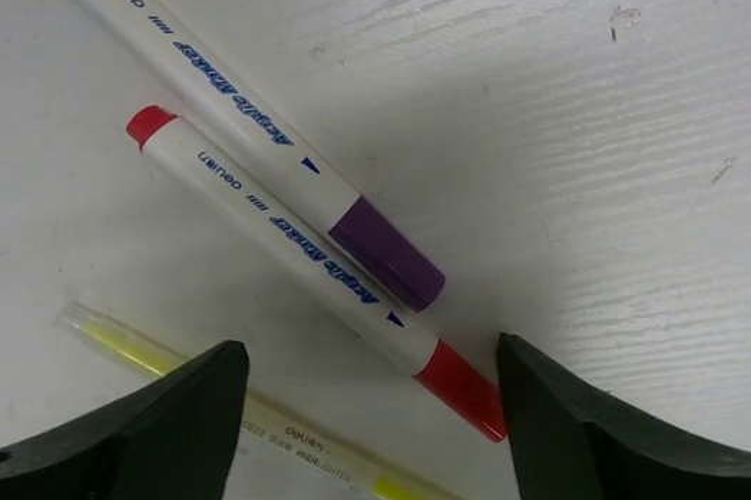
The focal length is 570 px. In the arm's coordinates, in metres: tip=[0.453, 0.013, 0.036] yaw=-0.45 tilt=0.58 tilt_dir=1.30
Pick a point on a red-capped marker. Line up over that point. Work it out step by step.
Red-capped marker: pixel (304, 245)
Spot straight below the gripper: (372, 347)
Gap right in the image ≈ -0.016 m
Gap up in the image ≈ 0.028 m
Image right, in the arm's axes = (cos(yaw), sin(yaw)) = (cos(-0.45), sin(-0.45)) = (0.900, -0.435)
Image up, in the arm's axes = (-sin(yaw), cos(yaw)) = (0.435, 0.900)
Move = gap right × image right + gap up × image up = -0.016 × (0.900, -0.435) + 0.028 × (0.435, 0.900) = (-0.002, 0.032) m
Goal = tip + move = (0.453, 0.013) + (-0.002, 0.032) = (0.451, 0.045) m
Distance to move = √((-0.002)² + 0.032²) = 0.032 m
Already lined up (within 0.02 m)? 0.032 ≥ 0.02, so no
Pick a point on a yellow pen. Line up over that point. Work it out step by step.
Yellow pen: pixel (290, 430)
Spot straight below the gripper: (372, 347)
Gap right in the image ≈ -0.026 m
Gap up in the image ≈ -0.031 m
Image right, in the arm's axes = (cos(yaw), sin(yaw)) = (cos(-0.45), sin(-0.45)) = (0.900, -0.435)
Image up, in the arm's axes = (-sin(yaw), cos(yaw)) = (0.435, 0.900)
Move = gap right × image right + gap up × image up = -0.026 × (0.900, -0.435) + (-0.031) × (0.435, 0.900) = (-0.037, -0.017) m
Goal = tip + move = (0.453, 0.013) + (-0.037, -0.017) = (0.416, -0.004) m
Distance to move = √((-0.037)² + (-0.017)²) = 0.041 m
Already lined up (within 0.02 m)? 0.041 ≥ 0.02, so no
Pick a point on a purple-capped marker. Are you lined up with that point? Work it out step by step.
Purple-capped marker: pixel (218, 101)
Spot straight below the gripper: (372, 347)
Gap right in the image ≈ -0.035 m
Gap up in the image ≈ 0.063 m
Image right, in the arm's axes = (cos(yaw), sin(yaw)) = (cos(-0.45), sin(-0.45)) = (0.900, -0.435)
Image up, in the arm's axes = (-sin(yaw), cos(yaw)) = (0.435, 0.900)
Move = gap right × image right + gap up × image up = -0.035 × (0.900, -0.435) + 0.063 × (0.435, 0.900) = (-0.004, 0.072) m
Goal = tip + move = (0.453, 0.013) + (-0.004, 0.072) = (0.449, 0.085) m
Distance to move = √((-0.004)² + 0.072²) = 0.072 m
Lined up (within 0.02 m)? 0.072 ≥ 0.02, so no
